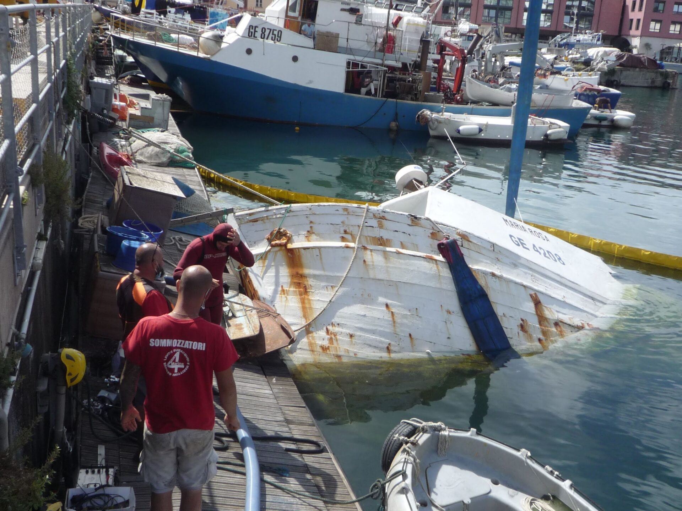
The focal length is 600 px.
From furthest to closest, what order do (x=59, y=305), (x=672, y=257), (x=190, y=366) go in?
1. (x=672, y=257)
2. (x=59, y=305)
3. (x=190, y=366)

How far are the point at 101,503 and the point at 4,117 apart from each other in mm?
2348

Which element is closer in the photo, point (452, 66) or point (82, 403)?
point (82, 403)

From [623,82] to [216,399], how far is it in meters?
67.5

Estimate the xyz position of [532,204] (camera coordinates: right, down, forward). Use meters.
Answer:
(5.82, -1.56, 18.25)

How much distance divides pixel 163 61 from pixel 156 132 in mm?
12955

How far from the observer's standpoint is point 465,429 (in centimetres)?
695

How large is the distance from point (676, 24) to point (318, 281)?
285ft

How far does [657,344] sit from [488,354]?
3.02 meters

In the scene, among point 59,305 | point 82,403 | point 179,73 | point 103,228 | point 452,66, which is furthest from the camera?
point 452,66

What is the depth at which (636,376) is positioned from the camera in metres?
8.41

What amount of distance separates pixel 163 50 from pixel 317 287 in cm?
1977

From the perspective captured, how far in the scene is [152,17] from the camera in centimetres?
2950

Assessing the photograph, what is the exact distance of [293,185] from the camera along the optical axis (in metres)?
18.5

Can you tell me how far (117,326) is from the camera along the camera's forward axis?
6035 millimetres

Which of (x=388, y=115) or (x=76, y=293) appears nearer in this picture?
(x=76, y=293)

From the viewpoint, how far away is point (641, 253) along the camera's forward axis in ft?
42.2

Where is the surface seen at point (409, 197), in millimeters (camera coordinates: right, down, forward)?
(1056, -902, 9266)

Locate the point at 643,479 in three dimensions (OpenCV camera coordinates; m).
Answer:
(3.21, 2.39, 6.38)

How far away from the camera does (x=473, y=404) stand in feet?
24.8

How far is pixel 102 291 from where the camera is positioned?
594 cm

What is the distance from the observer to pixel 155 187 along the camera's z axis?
802 centimetres
